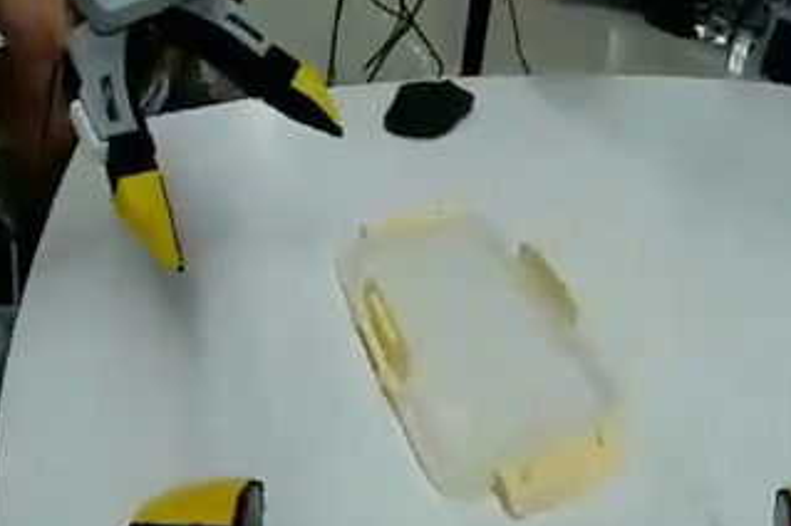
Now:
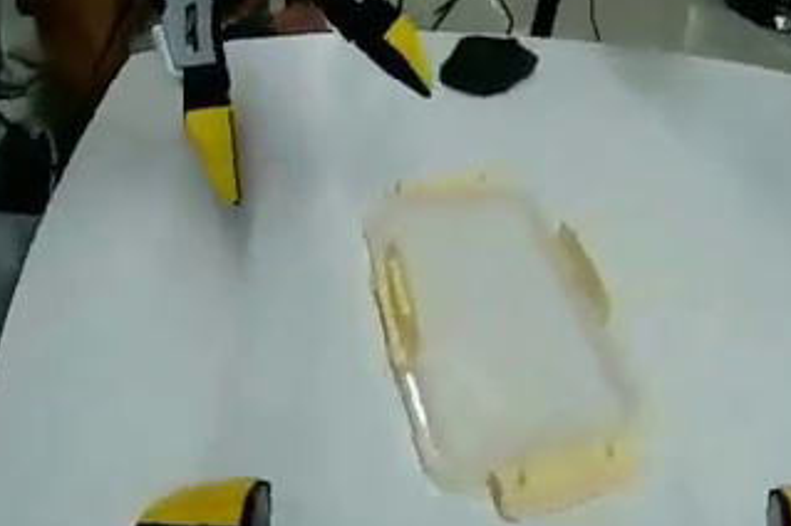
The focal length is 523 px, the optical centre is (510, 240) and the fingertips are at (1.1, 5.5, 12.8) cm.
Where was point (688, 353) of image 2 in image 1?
[658, 345]
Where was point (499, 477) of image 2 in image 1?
[503, 476]
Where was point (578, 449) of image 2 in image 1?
[571, 443]
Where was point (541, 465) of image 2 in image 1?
[541, 461]
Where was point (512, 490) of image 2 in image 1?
[516, 487]
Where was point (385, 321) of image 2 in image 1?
[371, 350]
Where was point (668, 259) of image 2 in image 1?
[626, 264]
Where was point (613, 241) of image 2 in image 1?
[573, 255]
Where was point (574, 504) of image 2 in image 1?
[575, 493]
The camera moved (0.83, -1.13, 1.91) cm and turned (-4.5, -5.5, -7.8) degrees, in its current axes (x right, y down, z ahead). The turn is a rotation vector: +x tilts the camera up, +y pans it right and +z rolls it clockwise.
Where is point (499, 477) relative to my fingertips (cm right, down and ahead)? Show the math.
Match in image 1: (503, 476)
Lens distortion: large, but it has little effect on this depth
Corrected for the turn = (503, 476) rotated by (4.5, 5.5, 7.8) degrees = (524, 429)
Parallax in y = 429 - 477 = -48 px
Pixels from centre = 429 - 240 = 189 px
Depth = (focal length * move down - pixels from centre * move ahead) / parallax = (523 * (-1.13) - 189 * 1.91) / (-48) = (-590.99 - 360.99) / (-48) = -951.98 / (-48) = 19.8 cm
Right of the camera ≈ -0.4 cm
Down from the camera ≈ 9.7 cm
Offset = (right, down, depth) - fingertips = (-0.4, 9.7, 19.8) - (1.1, 5.5, 12.8) = (-1.5, 4.2, 7.0) cm
Between the fingers? no
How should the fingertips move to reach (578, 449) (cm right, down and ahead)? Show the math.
Match in image 1: (571, 443)
Lens distortion: small
Corrected for the turn = (571, 443) rotated by (4.5, 5.5, 7.8) degrees = (595, 409)
Parallax in y = 409 - 449 = -40 px
Pixels from centre = 409 - 240 = 169 px
Depth = (focal length * move down - pixels from centre * move ahead) / parallax = (523 * (-1.13) - 169 * 1.91) / (-40) = (-590.99 - 322.79) / (-40) = -913.78 / (-40) = 22.8 cm
Right of the camera ≈ 3.2 cm
Down from the camera ≈ 9.8 cm
Offset = (right, down, depth) - fingertips = (3.2, 9.8, 22.8) - (1.1, 5.5, 12.8) = (2.1, 4.3, 10.0) cm
Between the fingers? no
